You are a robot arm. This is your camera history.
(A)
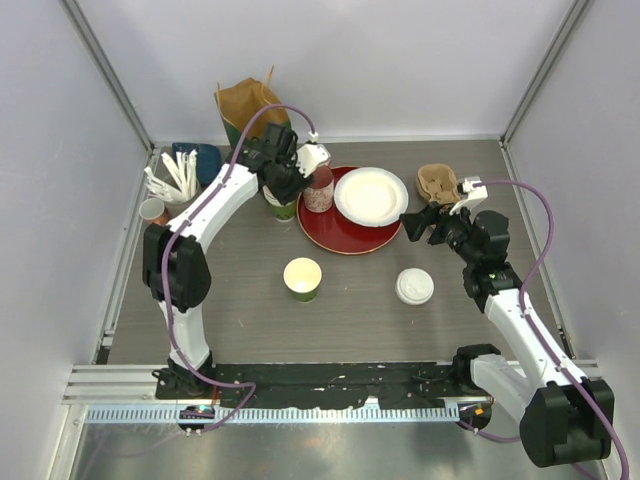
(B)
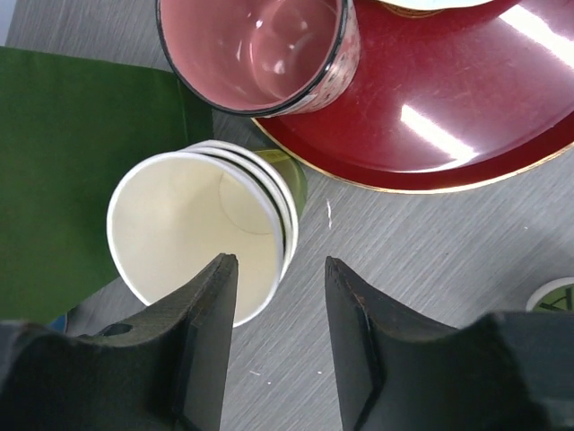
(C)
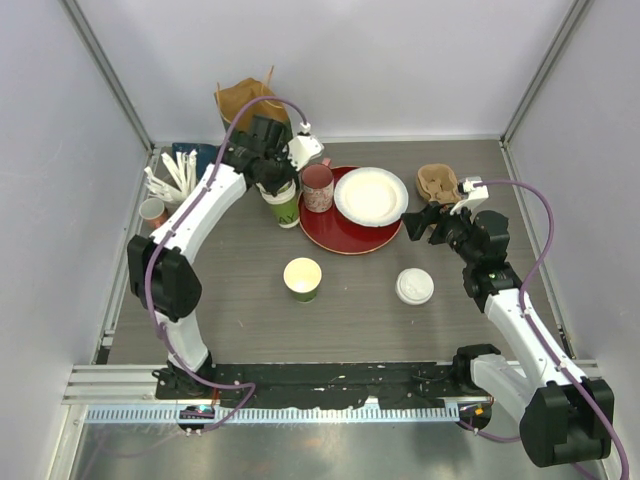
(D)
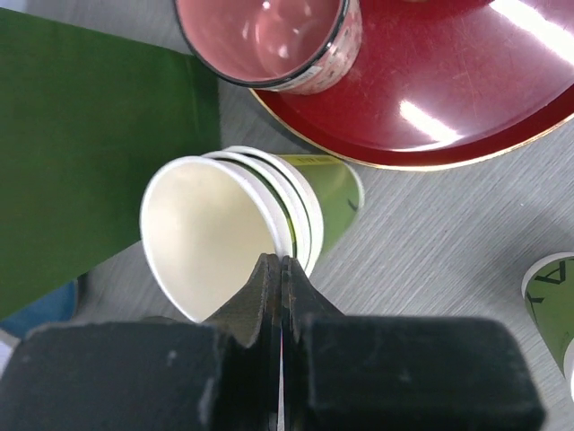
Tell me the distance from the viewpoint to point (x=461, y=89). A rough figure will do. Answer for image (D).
~10 inches
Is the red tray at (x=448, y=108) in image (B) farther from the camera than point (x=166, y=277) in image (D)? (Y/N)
Y
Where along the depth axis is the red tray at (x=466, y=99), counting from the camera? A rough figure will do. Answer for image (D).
~10 inches
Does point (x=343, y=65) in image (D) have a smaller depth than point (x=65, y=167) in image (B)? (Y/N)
N
